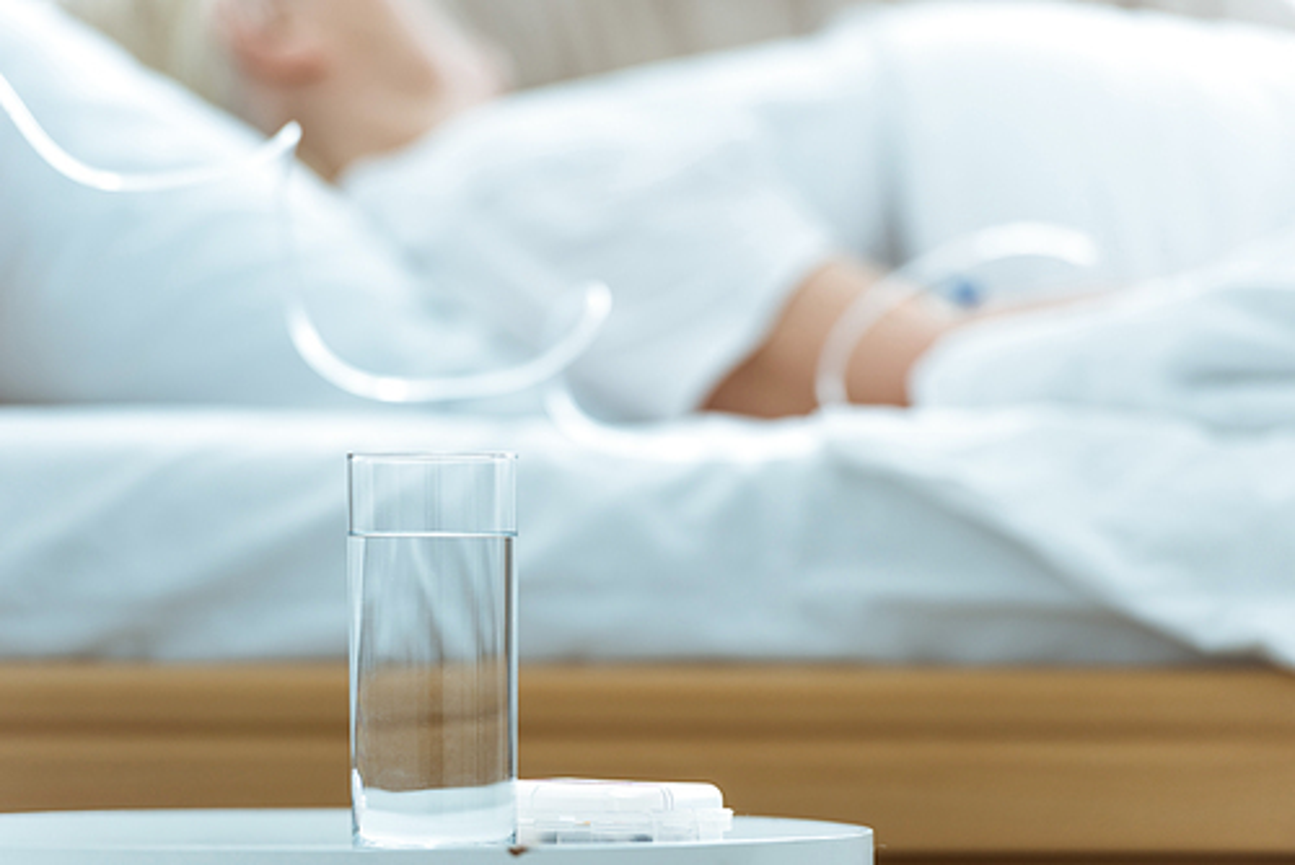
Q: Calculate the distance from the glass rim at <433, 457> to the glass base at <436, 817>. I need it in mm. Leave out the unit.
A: 133
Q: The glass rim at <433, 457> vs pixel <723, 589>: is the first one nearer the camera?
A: Yes.
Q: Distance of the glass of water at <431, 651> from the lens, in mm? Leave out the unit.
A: 811
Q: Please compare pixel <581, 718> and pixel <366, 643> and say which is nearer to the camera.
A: pixel <366, 643>
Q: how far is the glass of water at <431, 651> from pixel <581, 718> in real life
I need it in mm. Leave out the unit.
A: 368
